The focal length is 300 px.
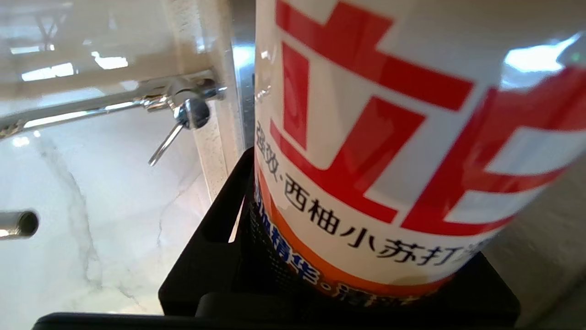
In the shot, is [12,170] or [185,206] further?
[185,206]

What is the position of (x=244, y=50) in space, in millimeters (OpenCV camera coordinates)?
(-64, -157, 391)

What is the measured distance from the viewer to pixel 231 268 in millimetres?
73

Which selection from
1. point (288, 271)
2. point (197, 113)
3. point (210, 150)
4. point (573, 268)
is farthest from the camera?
point (210, 150)

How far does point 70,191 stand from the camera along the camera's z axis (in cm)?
51.1

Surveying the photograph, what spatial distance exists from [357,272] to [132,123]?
521mm

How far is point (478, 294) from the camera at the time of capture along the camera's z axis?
0.07m

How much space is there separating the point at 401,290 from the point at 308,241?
2.3 centimetres

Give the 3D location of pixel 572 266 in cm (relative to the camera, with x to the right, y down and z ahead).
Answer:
(27.3, 9.6, 28.9)

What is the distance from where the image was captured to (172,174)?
0.58 metres

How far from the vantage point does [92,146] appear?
1.587ft

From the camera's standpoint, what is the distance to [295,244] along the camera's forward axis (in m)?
0.06

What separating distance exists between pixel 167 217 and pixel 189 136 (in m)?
0.21

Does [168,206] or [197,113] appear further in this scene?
[168,206]

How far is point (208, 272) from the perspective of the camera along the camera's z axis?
0.235 feet

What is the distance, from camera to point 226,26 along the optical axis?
1.214 ft

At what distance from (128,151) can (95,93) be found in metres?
0.11

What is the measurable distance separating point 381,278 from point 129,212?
0.64 m

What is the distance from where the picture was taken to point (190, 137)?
1.809ft

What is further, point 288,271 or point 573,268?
point 573,268

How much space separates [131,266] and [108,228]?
0.13 m

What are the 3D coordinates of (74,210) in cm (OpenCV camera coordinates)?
(-39.7, 7.4, 53.5)

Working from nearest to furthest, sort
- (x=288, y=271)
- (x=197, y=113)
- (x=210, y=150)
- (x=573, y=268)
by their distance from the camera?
1. (x=288, y=271)
2. (x=573, y=268)
3. (x=197, y=113)
4. (x=210, y=150)
